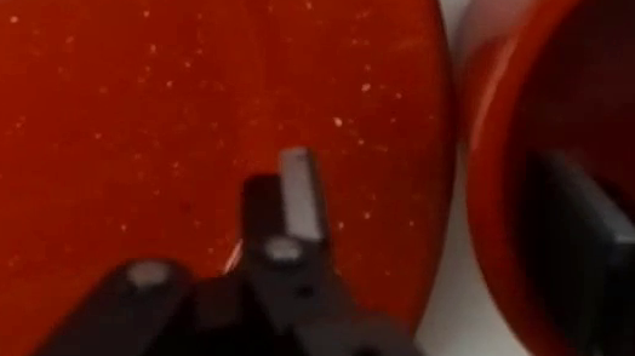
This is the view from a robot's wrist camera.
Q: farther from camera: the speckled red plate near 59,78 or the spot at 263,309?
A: speckled red plate near 59,78
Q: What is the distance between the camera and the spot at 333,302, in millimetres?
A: 116
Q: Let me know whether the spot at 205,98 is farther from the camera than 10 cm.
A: Yes.
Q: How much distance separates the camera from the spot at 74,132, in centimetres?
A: 22.6
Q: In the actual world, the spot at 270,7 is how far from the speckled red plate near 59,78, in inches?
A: 2.3
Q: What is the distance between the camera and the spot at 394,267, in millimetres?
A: 216
